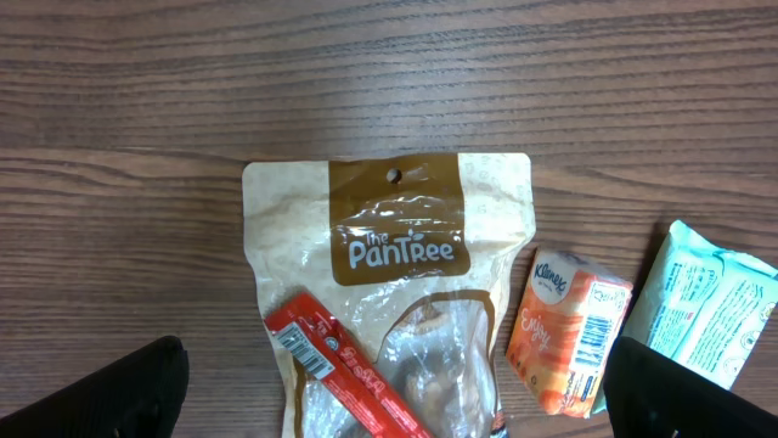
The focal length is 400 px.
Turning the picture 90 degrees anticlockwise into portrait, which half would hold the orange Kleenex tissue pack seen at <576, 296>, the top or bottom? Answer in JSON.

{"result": "top"}

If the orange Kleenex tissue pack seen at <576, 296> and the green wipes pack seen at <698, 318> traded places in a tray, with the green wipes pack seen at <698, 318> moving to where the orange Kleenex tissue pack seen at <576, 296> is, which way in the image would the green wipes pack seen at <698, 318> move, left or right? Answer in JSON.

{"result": "left"}

